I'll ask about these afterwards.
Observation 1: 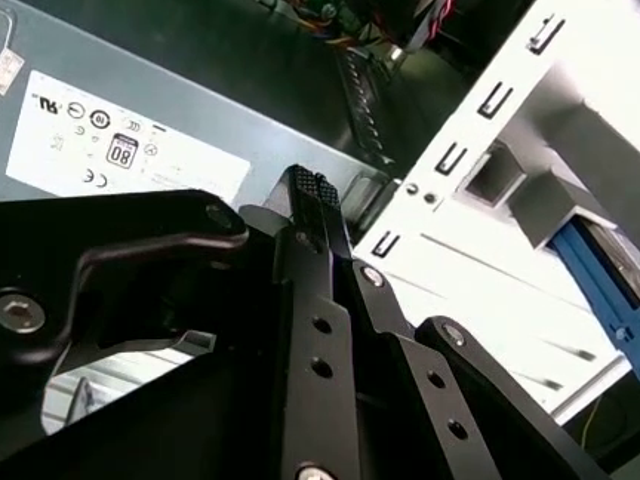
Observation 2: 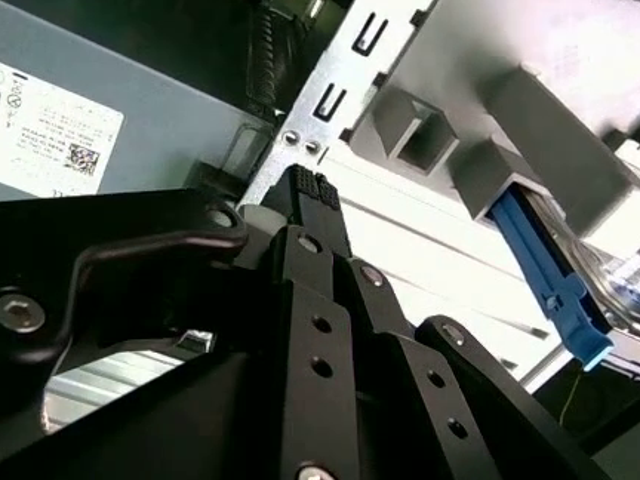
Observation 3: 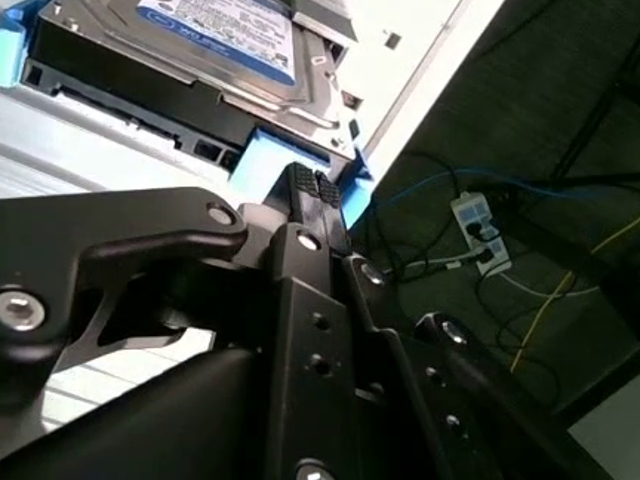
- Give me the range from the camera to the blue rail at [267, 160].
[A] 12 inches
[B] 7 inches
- [B] 7 inches
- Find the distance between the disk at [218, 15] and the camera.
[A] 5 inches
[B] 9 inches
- [B] 9 inches
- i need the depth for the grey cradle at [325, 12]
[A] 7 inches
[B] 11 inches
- [B] 11 inches
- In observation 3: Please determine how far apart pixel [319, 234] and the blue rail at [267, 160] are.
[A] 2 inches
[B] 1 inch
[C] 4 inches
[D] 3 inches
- [A] 2 inches
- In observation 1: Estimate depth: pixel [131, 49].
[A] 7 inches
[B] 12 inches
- [A] 7 inches
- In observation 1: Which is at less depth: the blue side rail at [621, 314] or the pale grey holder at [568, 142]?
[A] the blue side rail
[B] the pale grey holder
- [A] the blue side rail
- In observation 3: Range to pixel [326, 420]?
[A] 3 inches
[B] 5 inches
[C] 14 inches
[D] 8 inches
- [A] 3 inches
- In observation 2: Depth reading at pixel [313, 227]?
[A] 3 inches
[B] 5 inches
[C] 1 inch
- [B] 5 inches
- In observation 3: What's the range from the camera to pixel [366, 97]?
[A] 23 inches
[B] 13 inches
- [B] 13 inches
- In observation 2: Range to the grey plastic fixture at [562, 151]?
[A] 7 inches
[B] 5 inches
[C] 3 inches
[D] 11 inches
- [D] 11 inches
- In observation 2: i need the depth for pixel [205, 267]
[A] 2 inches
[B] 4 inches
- [B] 4 inches
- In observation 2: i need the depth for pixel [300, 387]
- 3 inches
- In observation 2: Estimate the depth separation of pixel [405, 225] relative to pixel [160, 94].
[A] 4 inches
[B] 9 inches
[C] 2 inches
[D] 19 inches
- [B] 9 inches
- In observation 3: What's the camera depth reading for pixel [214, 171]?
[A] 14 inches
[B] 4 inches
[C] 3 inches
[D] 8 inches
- [A] 14 inches
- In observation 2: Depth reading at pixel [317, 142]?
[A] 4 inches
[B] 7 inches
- [B] 7 inches
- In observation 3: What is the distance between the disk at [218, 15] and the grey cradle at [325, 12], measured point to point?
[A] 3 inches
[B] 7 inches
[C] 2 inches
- [A] 3 inches
